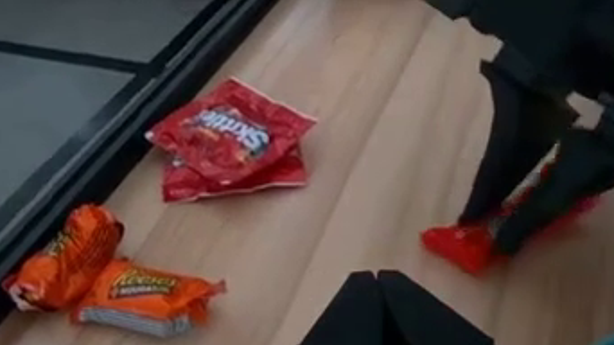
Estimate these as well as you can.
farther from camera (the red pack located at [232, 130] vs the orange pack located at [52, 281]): the red pack
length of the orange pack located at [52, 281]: 59 mm
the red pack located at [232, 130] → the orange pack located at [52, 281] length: 128 mm
